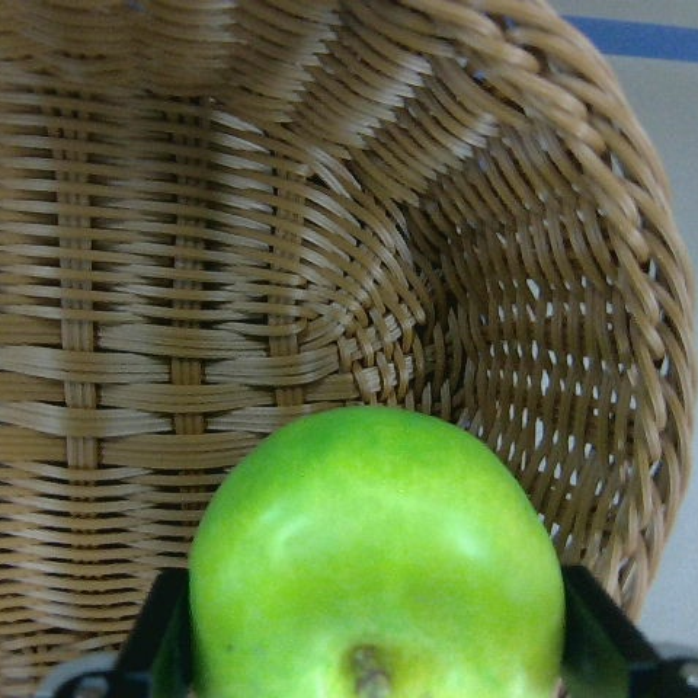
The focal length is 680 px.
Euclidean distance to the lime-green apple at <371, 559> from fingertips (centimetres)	2.8
